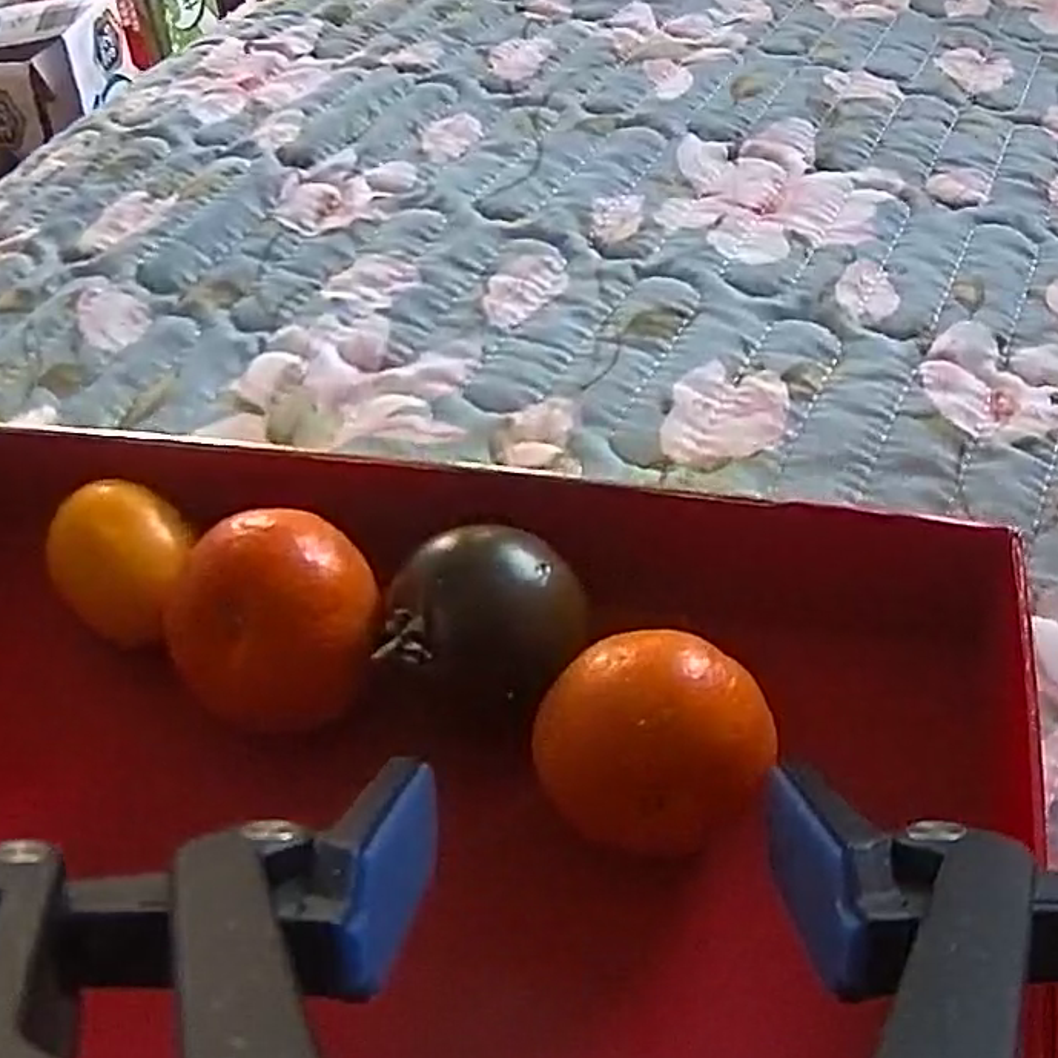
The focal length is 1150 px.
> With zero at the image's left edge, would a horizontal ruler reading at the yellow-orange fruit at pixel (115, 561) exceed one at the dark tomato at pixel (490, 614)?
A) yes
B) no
B
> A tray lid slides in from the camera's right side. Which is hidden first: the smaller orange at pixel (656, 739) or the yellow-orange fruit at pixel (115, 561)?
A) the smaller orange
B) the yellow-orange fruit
A
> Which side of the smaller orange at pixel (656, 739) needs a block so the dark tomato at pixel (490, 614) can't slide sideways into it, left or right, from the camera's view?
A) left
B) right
A
